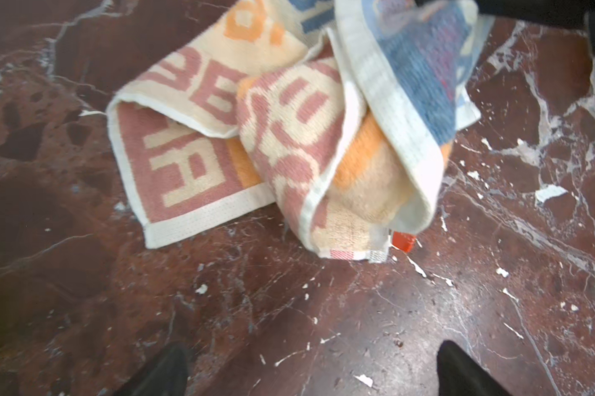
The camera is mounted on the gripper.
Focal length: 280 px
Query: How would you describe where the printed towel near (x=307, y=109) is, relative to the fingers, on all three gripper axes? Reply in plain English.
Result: The fingertips need to go 0.1 cm to the left, 6.1 cm up and 8.0 cm forward.
